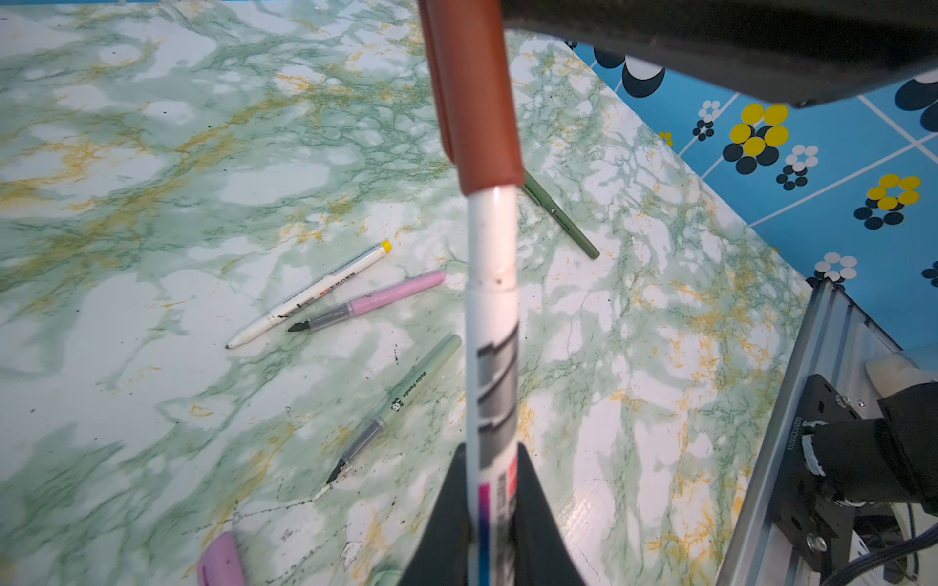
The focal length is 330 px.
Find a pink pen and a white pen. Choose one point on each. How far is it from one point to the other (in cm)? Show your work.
Pink pen: at (392, 294), depth ≈ 26.4 cm
White pen: at (373, 255), depth ≈ 27.2 cm
Gap in the image plane ≈ 3.5 cm
Depth gap = 27.2 - 26.4 = 0.8 cm
Distance = √(gap in the image plane² + depth gap²) = √(3.5² + 0.8²) = 3.6 cm
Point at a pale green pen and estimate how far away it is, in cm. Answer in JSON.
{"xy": [421, 375], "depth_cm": 24.2}
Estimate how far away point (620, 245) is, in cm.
39.3
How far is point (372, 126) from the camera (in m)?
0.35
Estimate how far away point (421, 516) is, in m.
0.21
